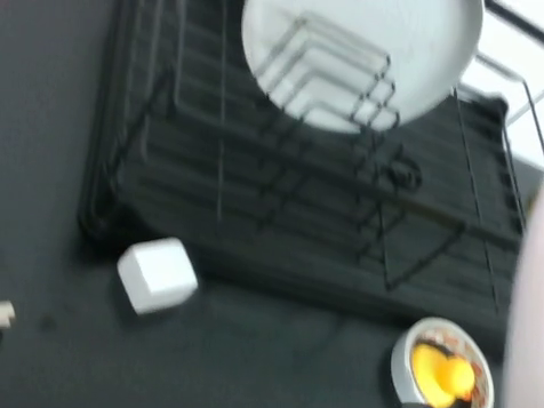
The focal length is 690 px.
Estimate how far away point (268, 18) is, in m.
0.54
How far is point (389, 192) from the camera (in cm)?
44.3
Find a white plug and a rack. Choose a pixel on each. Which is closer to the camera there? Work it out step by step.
White plug: pixel (159, 276), depth: about 44.1 cm
Rack: pixel (285, 217), depth: about 54.9 cm
Depths: 44.1 < 54.9
Closer to the camera: white plug
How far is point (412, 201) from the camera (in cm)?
45.5
